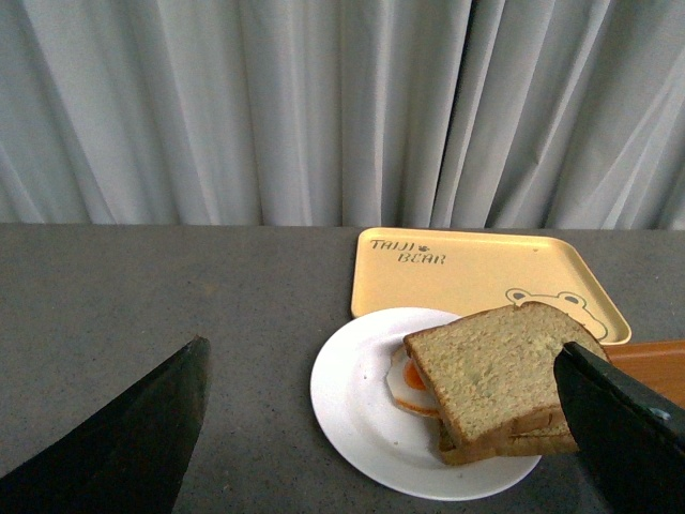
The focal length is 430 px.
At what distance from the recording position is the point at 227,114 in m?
0.601

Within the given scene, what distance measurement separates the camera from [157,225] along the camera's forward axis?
2.284 ft

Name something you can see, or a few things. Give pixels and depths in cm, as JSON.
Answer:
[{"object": "plate", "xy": [353, 429], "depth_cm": 35.1}, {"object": "fried egg", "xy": [406, 381], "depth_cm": 38.4}]

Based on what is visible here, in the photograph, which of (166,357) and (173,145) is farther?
(173,145)

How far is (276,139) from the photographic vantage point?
596 mm

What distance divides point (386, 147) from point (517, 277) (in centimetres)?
26.3

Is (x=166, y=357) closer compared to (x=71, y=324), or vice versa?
(x=166, y=357)

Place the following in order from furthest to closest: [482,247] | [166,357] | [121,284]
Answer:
[482,247] > [121,284] > [166,357]

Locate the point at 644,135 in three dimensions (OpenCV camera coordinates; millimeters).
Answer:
(425, -179, 593)

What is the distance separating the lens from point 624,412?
0.253 feet

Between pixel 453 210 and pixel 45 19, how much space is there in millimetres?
589

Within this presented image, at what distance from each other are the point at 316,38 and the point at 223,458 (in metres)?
0.497

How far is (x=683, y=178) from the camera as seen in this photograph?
0.652 meters

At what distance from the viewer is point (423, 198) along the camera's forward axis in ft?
2.152

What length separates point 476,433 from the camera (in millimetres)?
302

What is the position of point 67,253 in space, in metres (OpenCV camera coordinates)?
(-0.404, -0.015, 0.624)

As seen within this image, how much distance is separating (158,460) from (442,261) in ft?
1.799

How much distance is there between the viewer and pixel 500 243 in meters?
0.637
